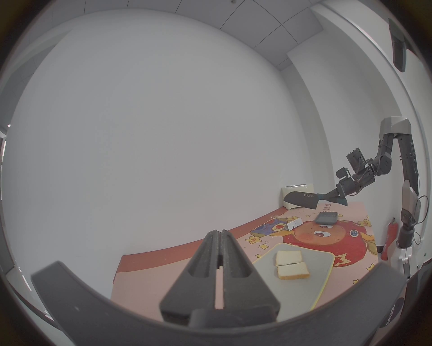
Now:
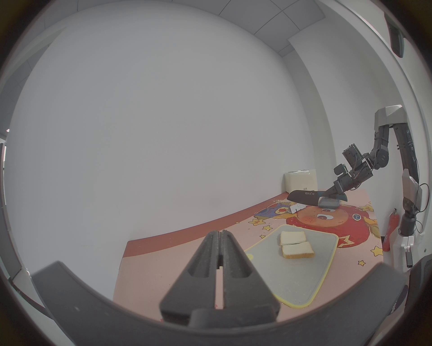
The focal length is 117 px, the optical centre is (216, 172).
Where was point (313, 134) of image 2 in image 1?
[310, 147]
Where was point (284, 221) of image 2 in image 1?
[281, 239]
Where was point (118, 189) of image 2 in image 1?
[114, 203]
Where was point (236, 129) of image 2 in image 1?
[234, 145]
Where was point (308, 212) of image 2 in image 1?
[305, 228]
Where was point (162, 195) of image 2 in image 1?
[158, 211]
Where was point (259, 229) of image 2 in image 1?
[255, 247]
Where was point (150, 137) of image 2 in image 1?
[148, 152]
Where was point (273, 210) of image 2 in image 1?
[270, 226]
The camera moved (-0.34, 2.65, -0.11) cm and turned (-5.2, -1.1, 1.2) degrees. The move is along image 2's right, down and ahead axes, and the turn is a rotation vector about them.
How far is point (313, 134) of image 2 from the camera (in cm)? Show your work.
In image 1: (310, 147)
Lens distortion: too large to triangulate
Depth by eye ≈ 128.6 cm
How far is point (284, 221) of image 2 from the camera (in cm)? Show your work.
In image 1: (281, 239)
Lens distortion: too large to triangulate
Depth by eye ≈ 39.6 cm
